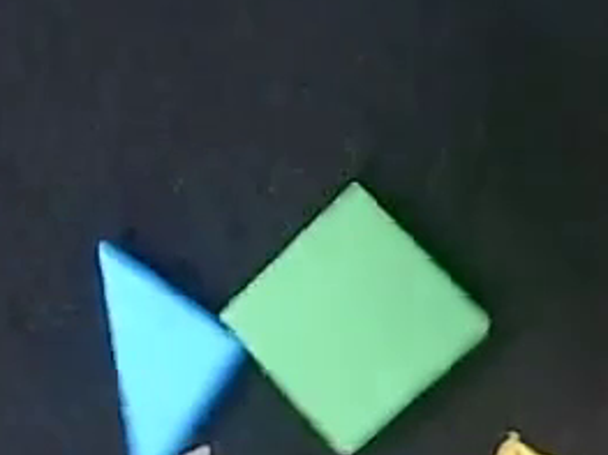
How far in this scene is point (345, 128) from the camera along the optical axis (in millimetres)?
200

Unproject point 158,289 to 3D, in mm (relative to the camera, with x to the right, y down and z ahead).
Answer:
(-27, 12, 197)

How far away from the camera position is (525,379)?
19.0cm

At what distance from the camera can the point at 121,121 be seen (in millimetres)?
209

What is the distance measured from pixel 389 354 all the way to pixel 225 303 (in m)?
0.036

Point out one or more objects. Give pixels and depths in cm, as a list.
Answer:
- green square (354, 317): 18.7 cm
- small blue triangle (160, 359): 19.4 cm

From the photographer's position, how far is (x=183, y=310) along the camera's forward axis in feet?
0.639

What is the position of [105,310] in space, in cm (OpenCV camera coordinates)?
(-3.9, 1.6, 20.7)

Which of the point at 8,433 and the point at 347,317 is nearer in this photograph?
the point at 347,317

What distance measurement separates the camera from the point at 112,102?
210mm

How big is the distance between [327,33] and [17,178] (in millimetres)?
68

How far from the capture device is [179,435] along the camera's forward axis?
0.192 metres

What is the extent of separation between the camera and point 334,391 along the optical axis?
0.186m

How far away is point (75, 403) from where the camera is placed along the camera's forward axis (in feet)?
0.678

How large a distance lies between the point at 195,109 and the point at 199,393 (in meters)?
0.055

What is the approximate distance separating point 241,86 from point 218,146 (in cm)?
1.2
